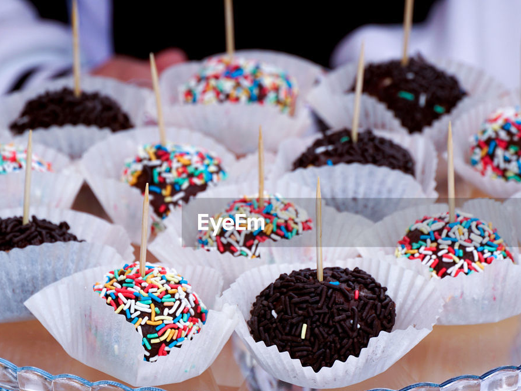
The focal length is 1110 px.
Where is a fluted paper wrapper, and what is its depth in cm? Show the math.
Pixel: (376, 350)
Edge pixels: (235, 330), (439, 313)
Size in the image = √((439 - 235)² + (330 - 313)²) = 205 px
Real size ≈ 6.0 cm
Distance = focal length × real size / size in the image = 1110 × 6.0 / 205 = 32.5 cm
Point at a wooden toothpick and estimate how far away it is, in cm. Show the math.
Pixel: (319, 230)
Edge pixels: (317, 176), (320, 280)
Size in the image = √((320 - 317)² + (280 - 176)²) = 104 px
Real size ≈ 3.0 cm
Distance = focal length × real size / size in the image = 1110 × 3.0 / 104 = 32.0 cm
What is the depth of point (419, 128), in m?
0.45
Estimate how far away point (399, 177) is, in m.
0.40
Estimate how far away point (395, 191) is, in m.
0.40
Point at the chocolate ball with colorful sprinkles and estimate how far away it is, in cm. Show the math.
Pixel: (321, 315)
Edge pixels: (248, 321), (395, 308)
Size in the image = √((395 - 248)² + (321 - 308)²) = 148 px
Real size ≈ 4.2 cm
Distance = focal length × real size / size in the image = 1110 × 4.2 / 148 = 31.5 cm
